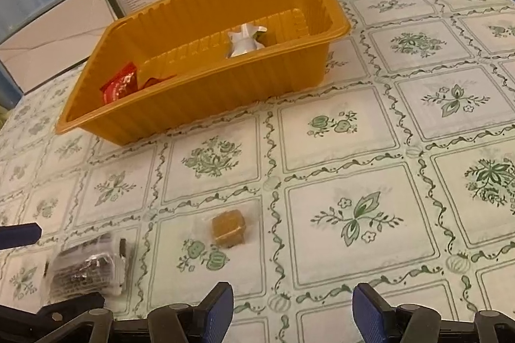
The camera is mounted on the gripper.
[request] If a flashlight at the small brown candy @ (x=230, y=223) were aimed straight at the red packet @ (x=122, y=85), which way across the photo would its beam point, right or left?
[reply] left
[request] Which side of the small brown candy @ (x=230, y=223), right or left in the image, would need padding to protect it from a sideways knock against the red packet @ (x=122, y=85)?
[reply] left
